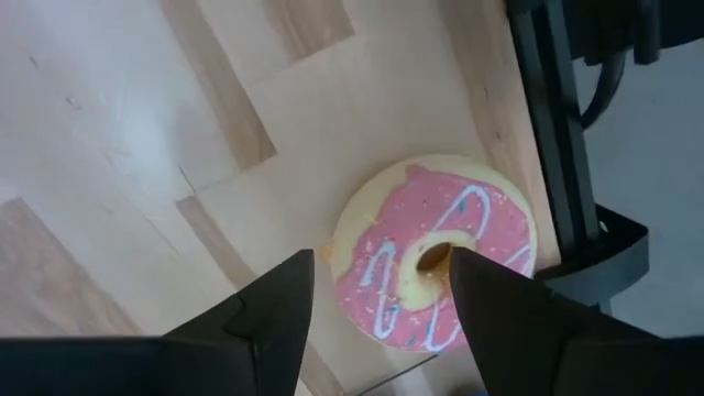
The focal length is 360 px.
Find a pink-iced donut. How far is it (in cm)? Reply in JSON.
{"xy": [438, 201], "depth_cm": 12.0}
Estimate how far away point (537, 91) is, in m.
0.143
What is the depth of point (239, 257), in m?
0.146
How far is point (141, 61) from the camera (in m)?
0.114
